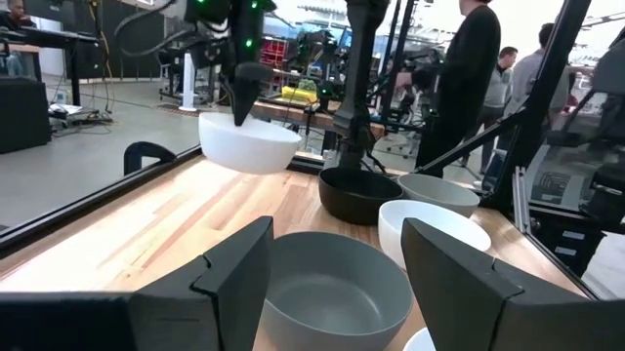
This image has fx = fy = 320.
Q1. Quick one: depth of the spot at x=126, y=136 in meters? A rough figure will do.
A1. 3.6 meters or so.

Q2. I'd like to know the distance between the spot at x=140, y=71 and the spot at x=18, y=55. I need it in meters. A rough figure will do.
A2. Approximately 2.0 meters.

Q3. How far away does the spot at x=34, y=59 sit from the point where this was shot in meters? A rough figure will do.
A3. Roughly 3.1 meters.

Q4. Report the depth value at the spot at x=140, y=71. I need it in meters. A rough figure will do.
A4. Approximately 4.9 meters.

